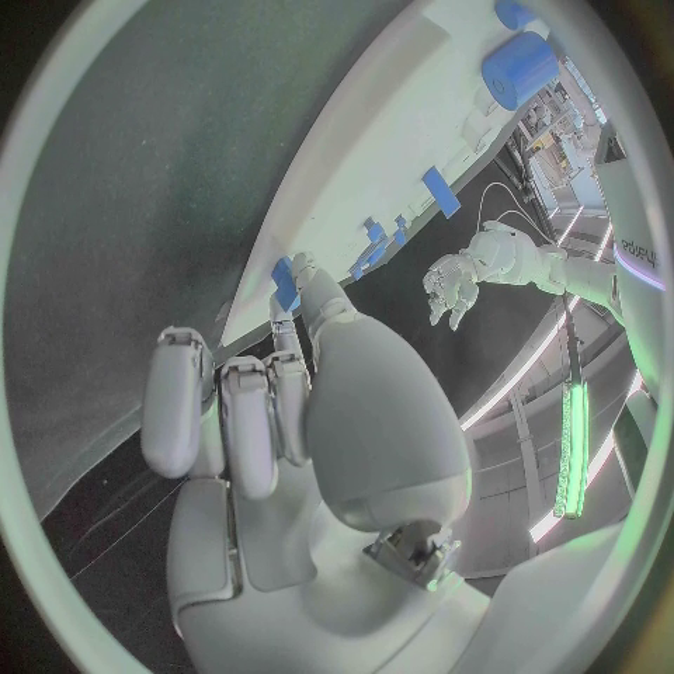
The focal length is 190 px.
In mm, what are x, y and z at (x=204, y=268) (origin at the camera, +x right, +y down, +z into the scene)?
(-64, -28, 81)

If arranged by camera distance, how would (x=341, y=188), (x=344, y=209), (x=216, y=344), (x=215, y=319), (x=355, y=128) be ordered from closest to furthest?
(x=355, y=128), (x=341, y=188), (x=344, y=209), (x=215, y=319), (x=216, y=344)

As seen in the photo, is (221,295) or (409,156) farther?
(221,295)

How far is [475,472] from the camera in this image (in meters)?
2.10

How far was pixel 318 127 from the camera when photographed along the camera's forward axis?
0.06 m

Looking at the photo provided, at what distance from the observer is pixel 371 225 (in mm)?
133

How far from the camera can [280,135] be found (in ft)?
0.18

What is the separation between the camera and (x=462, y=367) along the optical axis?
3.485 ft

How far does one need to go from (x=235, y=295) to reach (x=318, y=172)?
3.61 inches

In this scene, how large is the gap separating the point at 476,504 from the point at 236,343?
3.41 metres

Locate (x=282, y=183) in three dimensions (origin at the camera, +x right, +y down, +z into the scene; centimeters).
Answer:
(-2.3, -5.7, 7.6)

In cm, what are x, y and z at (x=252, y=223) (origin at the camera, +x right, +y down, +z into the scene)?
(-4.0, -4.6, 8.5)

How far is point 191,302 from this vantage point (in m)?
0.09

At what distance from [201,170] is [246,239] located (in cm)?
4.7

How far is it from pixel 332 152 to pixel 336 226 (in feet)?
0.15

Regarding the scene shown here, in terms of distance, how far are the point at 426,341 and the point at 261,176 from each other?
1.19 metres

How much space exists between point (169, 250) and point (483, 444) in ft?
11.77

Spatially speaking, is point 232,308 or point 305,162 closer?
point 305,162

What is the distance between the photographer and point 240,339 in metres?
0.21

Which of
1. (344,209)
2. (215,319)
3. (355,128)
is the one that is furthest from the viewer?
(215,319)

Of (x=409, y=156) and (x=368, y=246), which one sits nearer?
(x=409, y=156)

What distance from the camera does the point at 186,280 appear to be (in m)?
0.08

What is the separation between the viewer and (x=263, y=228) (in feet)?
0.30
